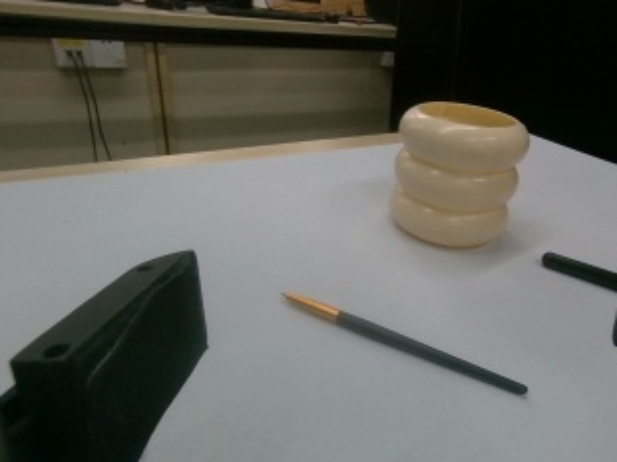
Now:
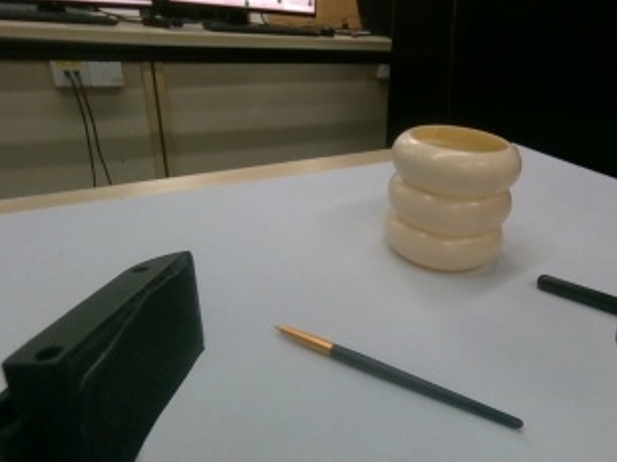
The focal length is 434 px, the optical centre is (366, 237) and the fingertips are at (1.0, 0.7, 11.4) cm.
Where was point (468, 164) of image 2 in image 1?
[477, 138]
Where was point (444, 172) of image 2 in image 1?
[453, 146]
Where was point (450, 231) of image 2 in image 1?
[457, 207]
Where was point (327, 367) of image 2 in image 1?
[334, 334]
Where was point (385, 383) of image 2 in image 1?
[391, 349]
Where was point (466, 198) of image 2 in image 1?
[474, 173]
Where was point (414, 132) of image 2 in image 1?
[422, 108]
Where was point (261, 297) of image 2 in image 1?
[267, 267]
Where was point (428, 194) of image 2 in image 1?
[436, 168]
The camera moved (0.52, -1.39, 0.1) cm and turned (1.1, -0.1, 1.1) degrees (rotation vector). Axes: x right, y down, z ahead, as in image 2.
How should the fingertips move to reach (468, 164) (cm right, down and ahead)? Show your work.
In image 1: (477, 138)
Lens distortion: small
Corrected for the turn = (477, 138) rotated by (-1.1, 0.1, -1.1) degrees = (476, 145)
Disparity in y = 145 - 164 = -19 px
Pixels from centre = 145 - 237 = -92 px
Depth = (focal length · move down - pixels from centre · move ahead) / disparity = (434 · (-1.39) - (-92) · 0.1) / (-19) = (-603.26 - (-9.2)) / (-19) = -594.06 / (-19) = 31.3 cm
Right of the camera = (x - centre x) · depth / focal length = (468 - 366) · 31.3 / 434 = 7.4 cm
Down from the camera = (y - centre y) · depth / focal length = (164 - 237) · 31.3 / 434 = -5.3 cm
From the fingertips = (right, down, depth) - fingertips = (7.4, -5.3, 31.3) - (1.0, 0.7, 11.4) = (6.4, -6.0, 19.9) cm
Between the fingers? no
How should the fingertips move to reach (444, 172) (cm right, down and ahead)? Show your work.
In image 1: (453, 146)
Lens distortion: small
Corrected for the turn = (453, 146) rotated by (-1.1, 0.1, -1.1) degrees = (452, 153)
Disparity in y = 153 - 172 = -19 px
Pixels from centre = 153 - 237 = -84 px
Depth = (focal length · move down - pixels from centre · move ahead) / disparity = (434 · (-1.39) - (-84) · 0.1) / (-19) = (-603.26 - (-8.4)) / (-19) = -594.86 / (-19) = 31.3 cm
Right of the camera = (x - centre x) · depth / focal length = (444 - 366) · 31.3 / 434 = 5.6 cm
Down from the camera = (y - centre y) · depth / focal length = (172 - 237) · 31.3 / 434 = -4.7 cm
From the fingertips = (right, down, depth) - fingertips = (5.6, -4.7, 31.3) - (1.0, 0.7, 11.4) = (4.6, -5.4, 19.9) cm
Between the fingers? no
